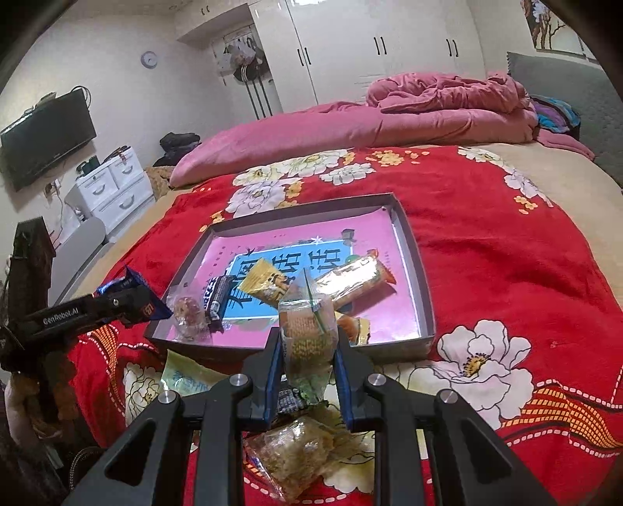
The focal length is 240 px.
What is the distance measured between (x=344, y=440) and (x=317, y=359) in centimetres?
9.5

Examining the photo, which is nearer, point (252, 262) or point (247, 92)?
point (252, 262)

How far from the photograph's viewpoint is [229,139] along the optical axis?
2.293 ft

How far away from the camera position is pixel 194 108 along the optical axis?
2102 mm

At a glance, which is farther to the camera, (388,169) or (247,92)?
(247,92)

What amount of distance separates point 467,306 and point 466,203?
183mm

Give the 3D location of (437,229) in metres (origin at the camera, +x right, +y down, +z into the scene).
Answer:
(0.162, -0.055, 0.268)

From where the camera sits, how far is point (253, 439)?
141 mm

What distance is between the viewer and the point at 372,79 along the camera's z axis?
180.9cm

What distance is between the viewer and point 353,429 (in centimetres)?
6.6

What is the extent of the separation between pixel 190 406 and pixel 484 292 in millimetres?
258

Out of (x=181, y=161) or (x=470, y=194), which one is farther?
(x=181, y=161)

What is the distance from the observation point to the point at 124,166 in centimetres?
114.0

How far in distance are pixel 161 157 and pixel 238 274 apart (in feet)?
7.521

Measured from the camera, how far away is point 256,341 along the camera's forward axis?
0.228 metres

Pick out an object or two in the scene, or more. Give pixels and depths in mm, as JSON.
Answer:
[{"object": "gold foil bar", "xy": [351, 278], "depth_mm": 223}, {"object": "red floral blanket", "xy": [506, 241], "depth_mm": 214}]

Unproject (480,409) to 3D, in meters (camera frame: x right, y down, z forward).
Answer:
(0.124, 0.099, 0.118)

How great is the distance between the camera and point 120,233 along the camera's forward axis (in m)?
1.171
